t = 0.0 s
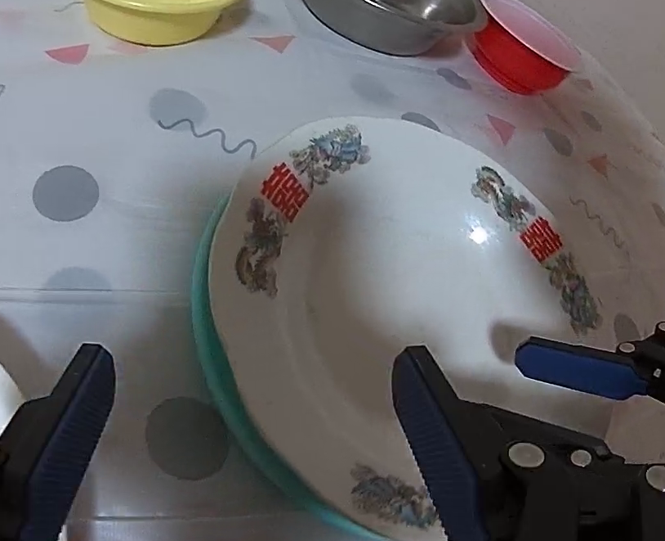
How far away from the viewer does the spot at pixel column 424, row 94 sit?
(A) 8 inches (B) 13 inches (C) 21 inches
B
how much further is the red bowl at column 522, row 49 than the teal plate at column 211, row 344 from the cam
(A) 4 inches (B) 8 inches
B
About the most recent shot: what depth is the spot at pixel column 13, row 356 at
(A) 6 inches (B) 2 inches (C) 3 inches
A
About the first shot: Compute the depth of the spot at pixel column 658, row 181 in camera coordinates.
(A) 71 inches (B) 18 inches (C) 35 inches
B
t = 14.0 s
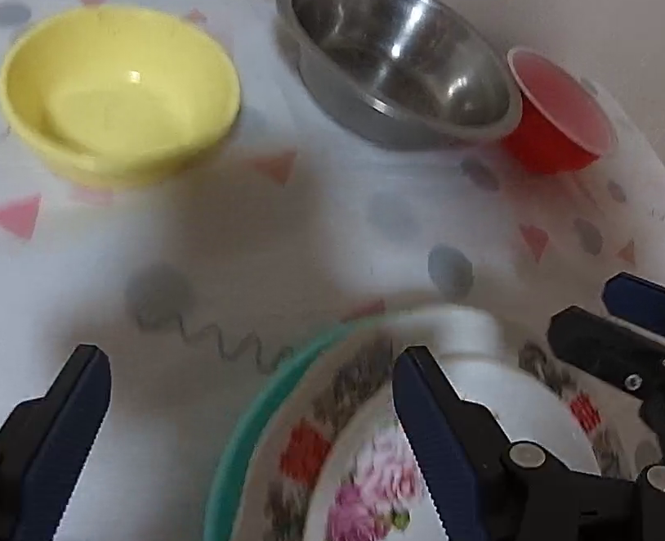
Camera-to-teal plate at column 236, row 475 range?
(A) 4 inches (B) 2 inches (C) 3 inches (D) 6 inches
D
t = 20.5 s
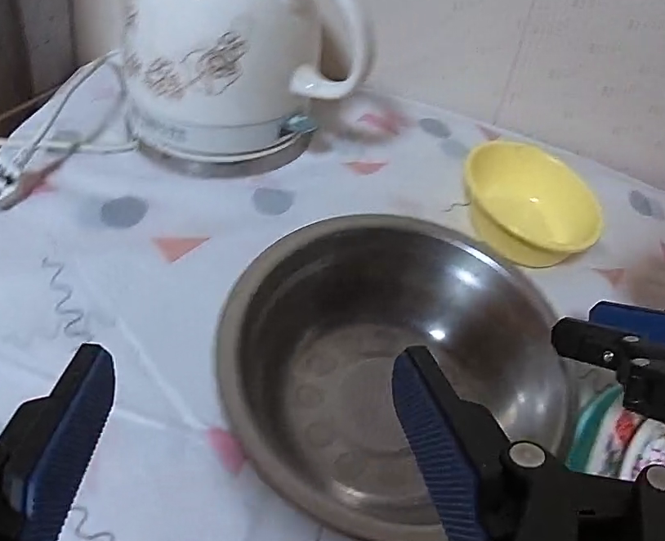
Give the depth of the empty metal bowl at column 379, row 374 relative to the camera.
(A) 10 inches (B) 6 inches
A
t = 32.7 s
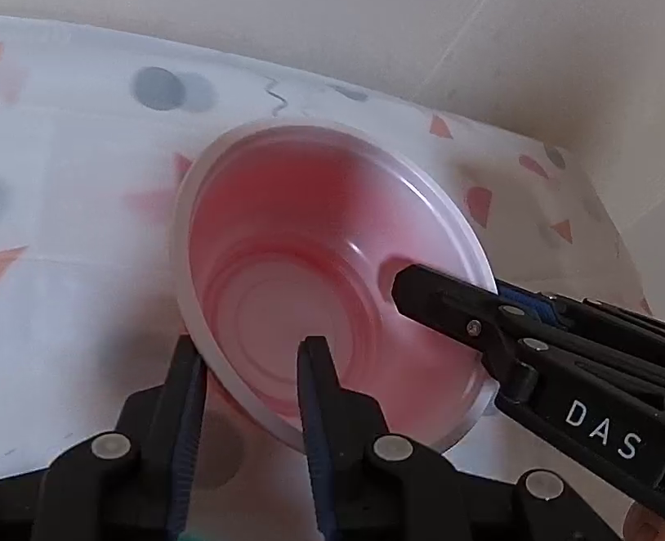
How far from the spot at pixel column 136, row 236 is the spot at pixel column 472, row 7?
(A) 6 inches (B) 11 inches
B
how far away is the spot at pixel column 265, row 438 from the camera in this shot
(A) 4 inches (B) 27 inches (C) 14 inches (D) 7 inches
D
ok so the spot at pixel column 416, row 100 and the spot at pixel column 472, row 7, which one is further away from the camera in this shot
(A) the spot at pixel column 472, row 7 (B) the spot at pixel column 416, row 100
B
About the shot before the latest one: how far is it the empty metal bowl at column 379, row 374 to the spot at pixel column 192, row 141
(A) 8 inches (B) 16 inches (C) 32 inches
A
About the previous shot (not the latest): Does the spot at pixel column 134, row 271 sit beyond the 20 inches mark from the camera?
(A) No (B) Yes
A
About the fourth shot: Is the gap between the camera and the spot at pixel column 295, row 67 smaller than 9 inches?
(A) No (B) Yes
A
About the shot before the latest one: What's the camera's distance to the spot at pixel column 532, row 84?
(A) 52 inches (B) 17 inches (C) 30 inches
B
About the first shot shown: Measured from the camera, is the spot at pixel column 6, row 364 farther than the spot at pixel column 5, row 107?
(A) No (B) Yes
A
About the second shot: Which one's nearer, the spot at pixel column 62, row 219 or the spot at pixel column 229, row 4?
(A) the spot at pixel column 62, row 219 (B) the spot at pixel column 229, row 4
A
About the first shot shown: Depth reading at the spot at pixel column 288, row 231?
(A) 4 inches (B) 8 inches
B
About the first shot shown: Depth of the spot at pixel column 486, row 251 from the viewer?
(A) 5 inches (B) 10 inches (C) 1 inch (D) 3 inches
B
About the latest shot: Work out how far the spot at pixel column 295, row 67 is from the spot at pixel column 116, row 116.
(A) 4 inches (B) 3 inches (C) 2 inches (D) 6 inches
D
